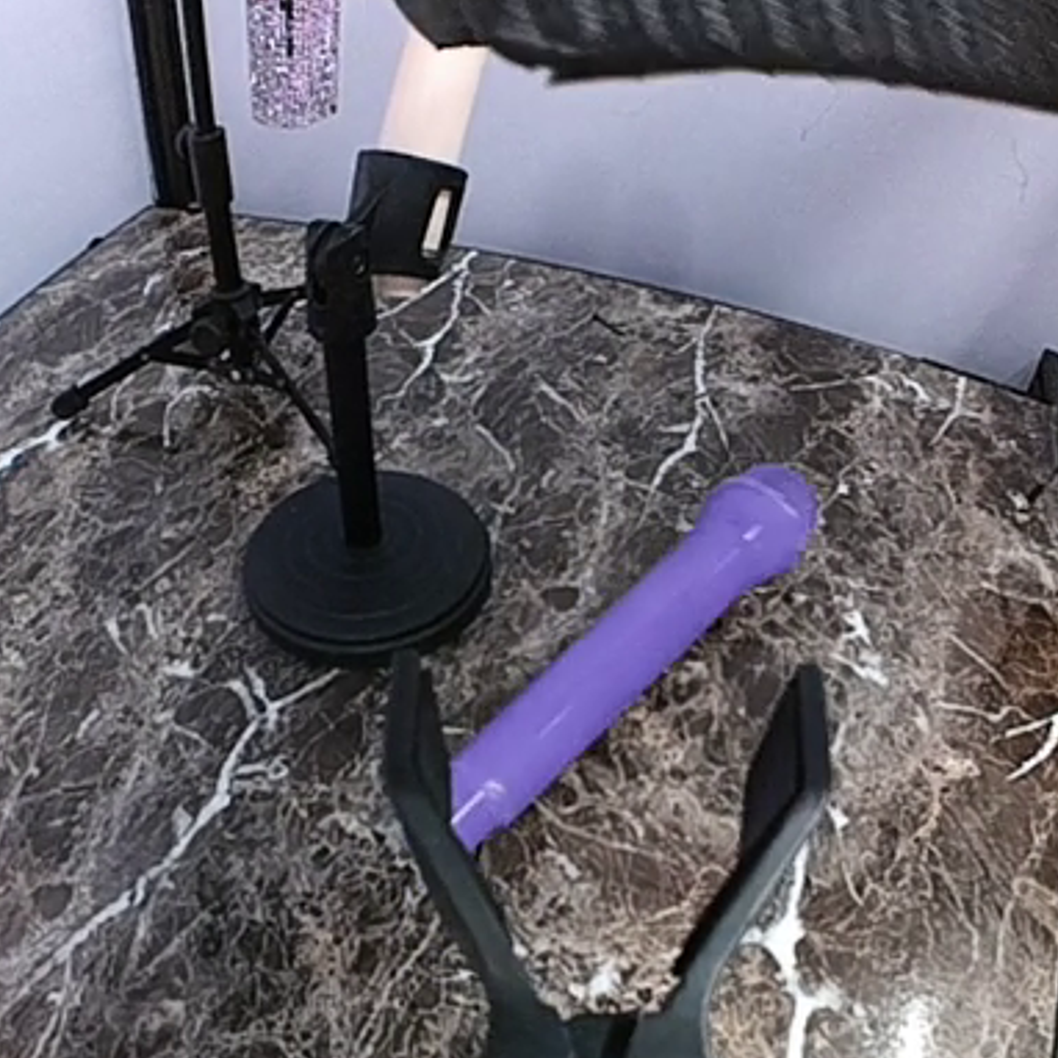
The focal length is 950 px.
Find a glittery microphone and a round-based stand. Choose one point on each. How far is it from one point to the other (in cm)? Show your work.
Glittery microphone: at (297, 101), depth ≈ 32.7 cm
Round-based stand: at (336, 605), depth ≈ 38.6 cm
Gap in the image plane ≈ 20.2 cm
Depth gap = 38.6 - 32.7 = 5.9 cm
Total distance = √(gap in the image plane² + depth gap²) = √(20.2² + 5.9²) = 21.0 cm
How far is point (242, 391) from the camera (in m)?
0.506
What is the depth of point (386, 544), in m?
0.408
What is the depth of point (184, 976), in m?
0.302
